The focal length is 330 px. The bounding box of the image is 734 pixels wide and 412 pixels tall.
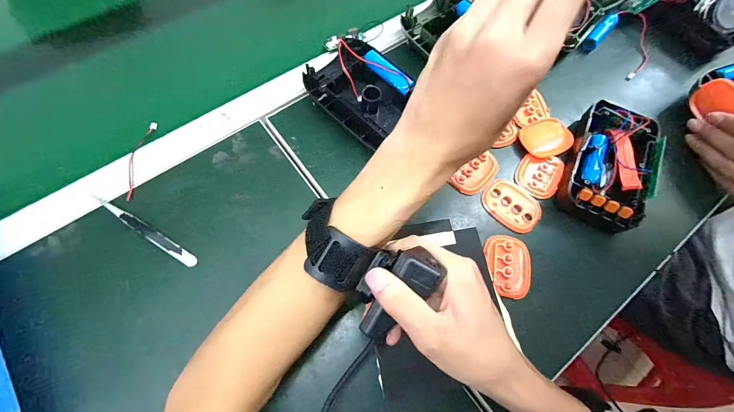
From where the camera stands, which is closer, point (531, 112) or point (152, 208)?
point (152, 208)

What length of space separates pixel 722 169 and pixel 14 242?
756 millimetres

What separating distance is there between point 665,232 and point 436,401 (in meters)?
0.373

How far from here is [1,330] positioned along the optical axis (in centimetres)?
28.7

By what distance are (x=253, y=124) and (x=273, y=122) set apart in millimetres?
23

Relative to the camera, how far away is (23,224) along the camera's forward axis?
12.83 inches

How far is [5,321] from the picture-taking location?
0.290m

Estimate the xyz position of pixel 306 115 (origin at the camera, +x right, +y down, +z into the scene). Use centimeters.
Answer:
(-7.4, -11.0, 40.2)

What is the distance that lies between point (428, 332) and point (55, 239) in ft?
1.215

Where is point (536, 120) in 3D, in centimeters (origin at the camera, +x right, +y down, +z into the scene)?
(20.7, -10.5, 40.3)

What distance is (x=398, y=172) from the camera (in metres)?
0.221

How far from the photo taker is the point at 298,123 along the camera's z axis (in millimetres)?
396

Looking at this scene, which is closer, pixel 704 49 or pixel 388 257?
pixel 388 257

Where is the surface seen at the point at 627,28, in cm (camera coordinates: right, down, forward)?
(37.4, -25.6, 47.3)

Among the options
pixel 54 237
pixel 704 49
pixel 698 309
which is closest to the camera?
pixel 54 237

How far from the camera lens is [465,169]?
0.371 metres

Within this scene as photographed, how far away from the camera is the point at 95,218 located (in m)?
0.334

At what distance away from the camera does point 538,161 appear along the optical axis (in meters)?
0.382

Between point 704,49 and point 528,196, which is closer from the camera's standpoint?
point 528,196

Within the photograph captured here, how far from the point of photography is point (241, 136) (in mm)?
380

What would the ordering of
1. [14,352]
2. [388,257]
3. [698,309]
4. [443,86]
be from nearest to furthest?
[443,86], [388,257], [14,352], [698,309]

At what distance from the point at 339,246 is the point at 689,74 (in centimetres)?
57.6

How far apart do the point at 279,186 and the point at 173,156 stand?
12.5cm
